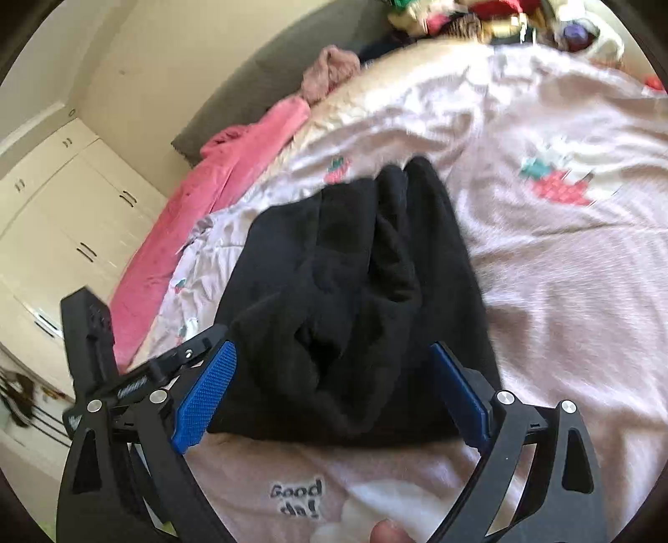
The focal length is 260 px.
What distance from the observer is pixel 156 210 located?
91.14 inches

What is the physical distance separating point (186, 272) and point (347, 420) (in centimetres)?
75.8

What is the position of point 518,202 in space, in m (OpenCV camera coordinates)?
(0.141, -0.054, 0.151)

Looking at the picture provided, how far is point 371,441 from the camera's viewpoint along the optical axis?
0.12 metres

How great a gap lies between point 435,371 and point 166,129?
282.3cm

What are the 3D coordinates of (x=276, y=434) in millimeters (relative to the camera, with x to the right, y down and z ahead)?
(-38, 108, 146)

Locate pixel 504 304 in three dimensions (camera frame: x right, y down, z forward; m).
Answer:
(0.098, 0.017, 0.121)

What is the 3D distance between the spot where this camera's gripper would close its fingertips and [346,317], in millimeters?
27

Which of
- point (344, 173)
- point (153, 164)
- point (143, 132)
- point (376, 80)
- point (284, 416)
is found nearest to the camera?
point (284, 416)

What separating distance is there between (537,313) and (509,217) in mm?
81

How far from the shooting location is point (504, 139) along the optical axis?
184mm

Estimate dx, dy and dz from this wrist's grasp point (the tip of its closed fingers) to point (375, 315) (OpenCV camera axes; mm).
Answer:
(24, -13, 16)

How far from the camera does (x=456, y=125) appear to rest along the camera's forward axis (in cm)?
24.0

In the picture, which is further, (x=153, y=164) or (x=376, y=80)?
(x=153, y=164)

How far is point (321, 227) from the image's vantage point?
0.21m

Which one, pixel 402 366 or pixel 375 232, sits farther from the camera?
pixel 375 232

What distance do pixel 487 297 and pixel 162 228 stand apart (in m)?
1.39

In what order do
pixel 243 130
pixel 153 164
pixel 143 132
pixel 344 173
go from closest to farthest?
pixel 344 173
pixel 243 130
pixel 143 132
pixel 153 164

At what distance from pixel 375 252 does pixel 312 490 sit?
16.9 cm

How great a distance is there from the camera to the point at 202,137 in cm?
180.1

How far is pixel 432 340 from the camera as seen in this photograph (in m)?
0.13

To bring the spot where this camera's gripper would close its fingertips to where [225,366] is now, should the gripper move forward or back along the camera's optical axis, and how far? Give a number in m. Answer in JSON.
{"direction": "back", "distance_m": 0.029}

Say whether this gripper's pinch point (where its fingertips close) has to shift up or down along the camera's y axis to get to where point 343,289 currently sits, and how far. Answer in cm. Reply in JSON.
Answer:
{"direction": "up", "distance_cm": 2.7}

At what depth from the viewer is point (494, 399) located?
65 millimetres

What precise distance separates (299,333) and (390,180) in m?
0.14

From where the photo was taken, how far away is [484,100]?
23.3cm

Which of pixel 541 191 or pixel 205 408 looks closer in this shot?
pixel 205 408
